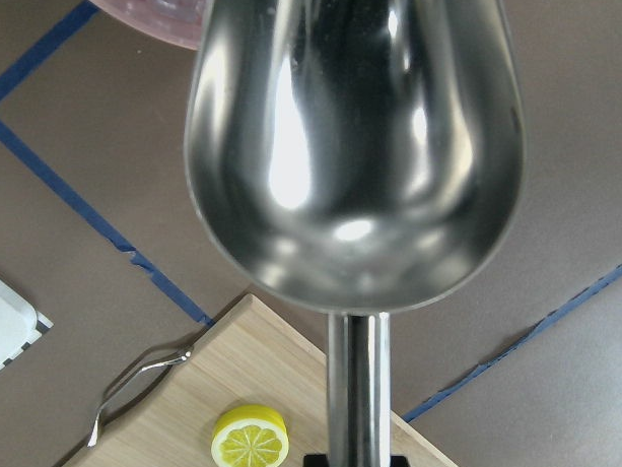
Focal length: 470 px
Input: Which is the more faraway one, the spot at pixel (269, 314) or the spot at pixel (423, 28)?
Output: spot at pixel (269, 314)
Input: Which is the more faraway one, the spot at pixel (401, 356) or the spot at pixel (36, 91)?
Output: spot at pixel (401, 356)
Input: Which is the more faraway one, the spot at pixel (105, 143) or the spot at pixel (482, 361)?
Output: spot at pixel (482, 361)
